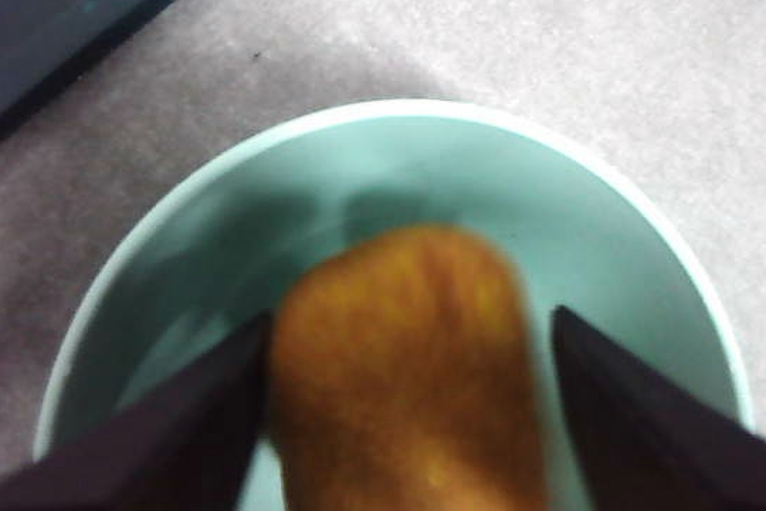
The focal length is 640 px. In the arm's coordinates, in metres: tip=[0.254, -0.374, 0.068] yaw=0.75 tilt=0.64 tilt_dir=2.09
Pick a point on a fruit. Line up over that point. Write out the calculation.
Fruit: at (406, 400)
Going straight down, the gripper lands at: (421, 327)
Error right in the picture ≈ -0.005 m
Error up in the picture ≈ -0.012 m
Picture right, in the arm's axes = (cos(yaw), sin(yaw)) = (cos(0.75), sin(0.75)) = (0.732, 0.682)
Picture up, in the arm's axes = (-sin(yaw), cos(yaw)) = (-0.682, 0.732)
Move = error right * picture right + error up * picture up = -0.005 * (0.732, 0.682) + (-0.012) * (-0.682, 0.732) = (0.005, -0.012) m
Goal = tip + move = (0.254, -0.374) + (0.005, -0.012) = (0.259, -0.386) m
Length of the move = sqrt(0.005^2 + (-0.012)^2) = 0.013 m
Lined up to begin with (within 0.02 m)? 0.013 < 0.02, so yes
